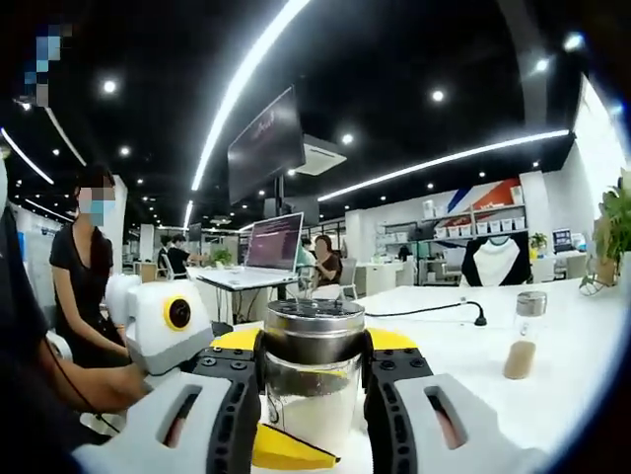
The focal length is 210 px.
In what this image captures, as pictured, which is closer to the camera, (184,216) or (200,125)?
(200,125)

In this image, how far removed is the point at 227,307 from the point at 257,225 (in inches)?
47.89

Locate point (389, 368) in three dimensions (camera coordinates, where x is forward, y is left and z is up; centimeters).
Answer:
(6.4, -2.9, -5.0)

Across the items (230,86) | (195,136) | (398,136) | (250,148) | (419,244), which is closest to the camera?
(250,148)

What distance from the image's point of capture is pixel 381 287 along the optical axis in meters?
3.29

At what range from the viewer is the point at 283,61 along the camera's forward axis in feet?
5.43

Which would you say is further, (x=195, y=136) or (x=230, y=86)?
(x=195, y=136)

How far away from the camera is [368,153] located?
3.70 m

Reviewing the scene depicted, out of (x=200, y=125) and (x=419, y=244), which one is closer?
(x=200, y=125)

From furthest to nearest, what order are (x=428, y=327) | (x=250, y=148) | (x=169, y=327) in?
(x=250, y=148) > (x=428, y=327) > (x=169, y=327)

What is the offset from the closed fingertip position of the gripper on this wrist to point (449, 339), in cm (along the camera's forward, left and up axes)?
(21.6, -28.4, -16.7)

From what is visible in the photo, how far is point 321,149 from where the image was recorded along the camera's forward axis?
2967mm

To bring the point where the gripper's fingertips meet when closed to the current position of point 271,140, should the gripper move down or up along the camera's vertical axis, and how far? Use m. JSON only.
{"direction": "up", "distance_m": 0.437}

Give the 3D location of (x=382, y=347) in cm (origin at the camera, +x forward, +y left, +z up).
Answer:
(8.1, -3.1, -5.0)

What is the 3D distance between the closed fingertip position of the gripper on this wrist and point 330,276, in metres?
2.27

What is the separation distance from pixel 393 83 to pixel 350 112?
2.670ft

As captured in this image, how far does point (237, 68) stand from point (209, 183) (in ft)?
11.09

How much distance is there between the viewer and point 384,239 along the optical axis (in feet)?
18.40

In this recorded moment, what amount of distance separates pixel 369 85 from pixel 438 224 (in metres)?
3.88

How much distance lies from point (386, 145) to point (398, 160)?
2.208ft

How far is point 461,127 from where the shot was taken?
250.0 cm

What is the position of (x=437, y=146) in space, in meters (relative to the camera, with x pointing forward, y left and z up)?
(3.202, -2.367, 1.731)

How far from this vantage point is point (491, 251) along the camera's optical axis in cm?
86.5

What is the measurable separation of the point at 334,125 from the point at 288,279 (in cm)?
292.8

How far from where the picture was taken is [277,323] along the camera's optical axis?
92mm

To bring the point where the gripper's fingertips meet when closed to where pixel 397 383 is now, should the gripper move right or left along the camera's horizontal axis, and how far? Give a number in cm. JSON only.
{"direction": "right", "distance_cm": 1.7}

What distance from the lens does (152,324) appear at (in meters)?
0.10
